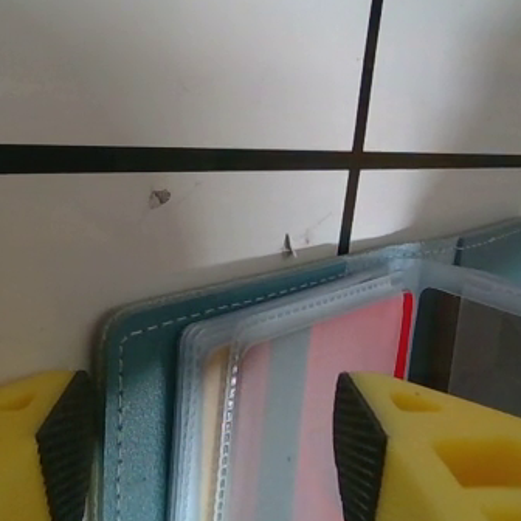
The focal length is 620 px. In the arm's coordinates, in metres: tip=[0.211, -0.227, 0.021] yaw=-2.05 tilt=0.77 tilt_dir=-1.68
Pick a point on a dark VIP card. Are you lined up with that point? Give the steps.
Dark VIP card: at (506, 362)
Going straight down, the gripper lands at: (189, 383)
Gap right in the picture ≈ 0.074 m
Gap up in the picture ≈ -0.016 m (as if seen from straight overhead; perspective puts the point's pixel above the landing spot)
Picture right, in the arm's axes = (cos(yaw), sin(yaw)) = (cos(-2.05), sin(-2.05)) = (-0.461, -0.887)
Picture up, in the arm's axes = (-sin(yaw), cos(yaw)) = (0.887, -0.461)
Move = gap right × picture right + gap up × picture up = 0.074 × (-0.461, -0.887) + (-0.016) × (0.887, -0.461) = (-0.048, -0.058) m
New position = tip + move = (0.211, -0.227) + (-0.048, -0.058) = (0.163, -0.285) m
Length of the move = √((-0.048)² + (-0.058)²) = 0.075 m
Lined up (within 0.02 m)? 0.075 ≥ 0.02, so no
